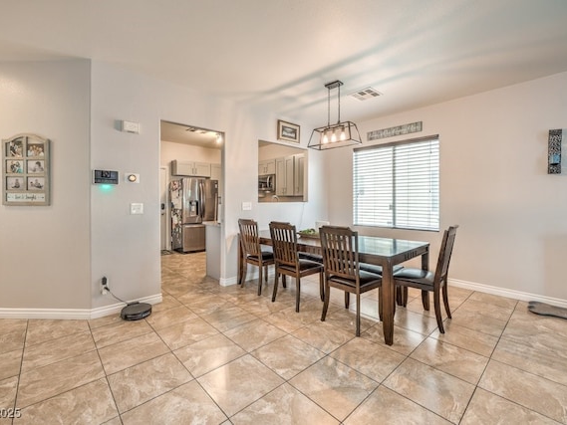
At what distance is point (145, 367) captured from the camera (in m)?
1.98

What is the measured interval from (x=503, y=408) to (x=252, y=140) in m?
3.77

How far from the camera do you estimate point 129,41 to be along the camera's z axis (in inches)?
95.3

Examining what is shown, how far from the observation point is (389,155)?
451cm

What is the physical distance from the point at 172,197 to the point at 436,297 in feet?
18.3

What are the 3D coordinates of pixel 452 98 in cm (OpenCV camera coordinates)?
(229, -155, 370)

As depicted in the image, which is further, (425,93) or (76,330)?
(425,93)

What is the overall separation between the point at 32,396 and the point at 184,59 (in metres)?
2.92

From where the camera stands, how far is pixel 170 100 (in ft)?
10.8

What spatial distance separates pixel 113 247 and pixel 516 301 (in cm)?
469

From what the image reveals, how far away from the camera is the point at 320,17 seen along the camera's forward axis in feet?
6.88

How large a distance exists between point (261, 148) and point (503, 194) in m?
4.63

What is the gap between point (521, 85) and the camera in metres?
3.25

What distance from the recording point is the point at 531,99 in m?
3.19

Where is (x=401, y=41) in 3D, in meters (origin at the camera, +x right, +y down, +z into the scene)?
(1.02, -1.49, 2.38)

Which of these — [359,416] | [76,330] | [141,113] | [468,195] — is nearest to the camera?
[359,416]

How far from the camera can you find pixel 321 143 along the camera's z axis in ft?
10.7

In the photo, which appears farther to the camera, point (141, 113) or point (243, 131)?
point (243, 131)

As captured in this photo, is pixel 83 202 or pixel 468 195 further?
pixel 468 195

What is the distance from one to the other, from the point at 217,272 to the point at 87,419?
101 inches

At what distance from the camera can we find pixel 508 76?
3.07 meters

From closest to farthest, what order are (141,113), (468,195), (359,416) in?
(359,416)
(141,113)
(468,195)

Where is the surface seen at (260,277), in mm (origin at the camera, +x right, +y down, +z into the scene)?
(-287, 808, 3418)
